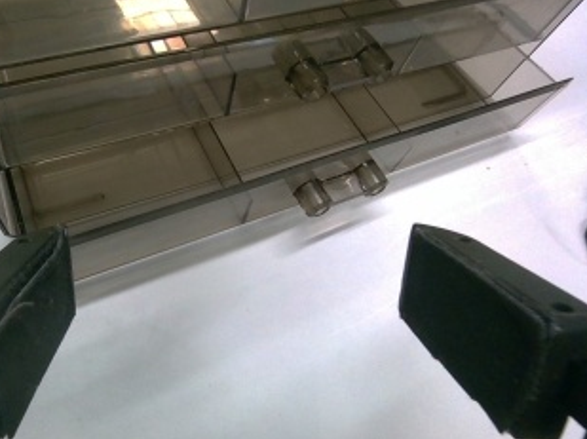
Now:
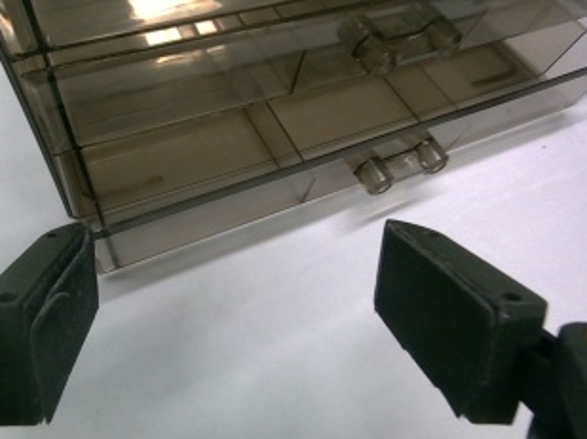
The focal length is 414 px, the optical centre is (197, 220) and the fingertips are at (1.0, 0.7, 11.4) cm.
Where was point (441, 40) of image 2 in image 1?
[373, 67]
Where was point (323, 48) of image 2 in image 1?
[259, 71]
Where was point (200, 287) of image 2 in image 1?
[137, 307]
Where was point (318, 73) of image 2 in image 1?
[262, 93]
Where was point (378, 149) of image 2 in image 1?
[318, 170]
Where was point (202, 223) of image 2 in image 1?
[140, 243]
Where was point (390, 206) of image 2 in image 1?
[333, 226]
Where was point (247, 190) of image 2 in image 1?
[190, 210]
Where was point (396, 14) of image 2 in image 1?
[331, 39]
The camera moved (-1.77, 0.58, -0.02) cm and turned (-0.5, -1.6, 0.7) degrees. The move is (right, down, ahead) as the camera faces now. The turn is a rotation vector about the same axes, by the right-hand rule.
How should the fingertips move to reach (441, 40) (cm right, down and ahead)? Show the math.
Match in image 1: (373, 67)
Lens distortion: small
Without the rotation = (373, 67) rotated by (0.5, 1.6, -0.7) degrees = (385, 59)
Disparity in x = 385 - 441 = -56 px
Pixels from centre = 385 - 197 = 188 px
Depth = (focal length × move right - pixels from centre × move ahead) / disparity = (414 × (-1.77) - 188 × (-0.02)) / (-56) = (-732.78 - (-3.76)) / (-56) = -729.02 / (-56) = 13.0 cm
Right of the camera = (x - centre x) × depth / focal length = (441 - 197) × 13.0 / 414 = 7.7 cm
Down from the camera = (y - centre y) × depth / focal length = (40 - 220) × 13.0 / 414 = -5.7 cm
Offset = (right, down, depth) - fingertips = (7.7, -5.7, 13.0) - (1.0, 0.7, 11.4) = (6.7, -6.4, 1.6) cm
Would closing now pinch that exact spot? no
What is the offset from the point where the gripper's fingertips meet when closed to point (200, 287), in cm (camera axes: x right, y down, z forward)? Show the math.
Match in image 1: (137, 307)
Lens distortion: small
Without the rotation = (137, 307) rotated by (0.5, 1.6, -0.7) degrees = (150, 304)
Disparity in x = 150 - 200 = -50 px
Pixels from centre = 150 - 197 = -47 px
Depth = (focal length × move right - pixels from centre × move ahead) / disparity = (414 × (-1.77) - (-47) × (-0.02)) / (-50) = (-732.78 - 0.94) / (-50) = -733.72 / (-50) = 14.7 cm
Right of the camera = (x - centre x) × depth / focal length = (200 - 197) × 14.7 / 414 = 0.1 cm
Down from the camera = (y - centre y) × depth / focal length = (287 - 220) × 14.7 / 414 = 2.4 cm
Offset = (right, down, depth) - fingertips = (0.1, 2.4, 14.7) - (1.0, 0.7, 11.4) = (-0.9, 1.7, 3.3) cm
Would closing now pinch that exact spot? no
